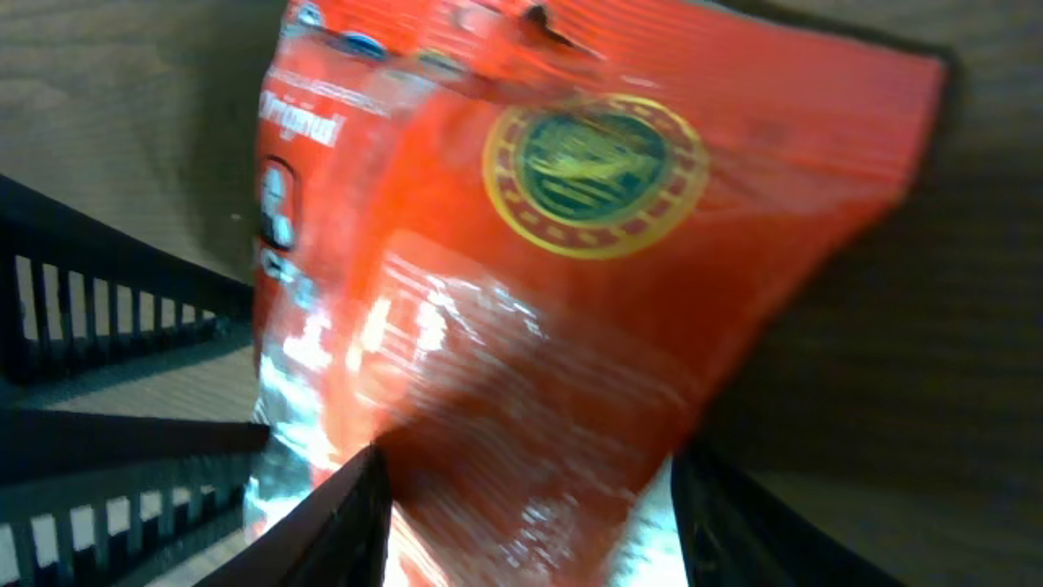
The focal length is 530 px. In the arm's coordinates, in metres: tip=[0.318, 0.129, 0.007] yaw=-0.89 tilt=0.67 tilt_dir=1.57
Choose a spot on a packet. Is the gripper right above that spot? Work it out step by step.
Packet: pixel (571, 176)
Going straight down, the gripper lands at: (515, 485)
Offset right in the picture ≈ 0.014 m
Offset up in the picture ≈ 0.053 m
Picture right, in the arm's axes = (cos(yaw), sin(yaw)) = (cos(-0.89), sin(-0.89)) = (0.629, -0.777)
Picture up, in the arm's axes = (-sin(yaw), cos(yaw)) = (0.777, 0.629)
Move = offset right × picture right + offset up × picture up = 0.014 × (0.629, -0.777) + 0.053 × (0.777, 0.629) = (0.050, 0.022) m
Target = tip + move = (0.318, 0.129) + (0.050, 0.022) = (0.368, 0.151) m
Length of the move = √(0.050² + 0.022²) = 0.055 m
Lined up (within 0.02 m)? 0.055 ≥ 0.02, so no
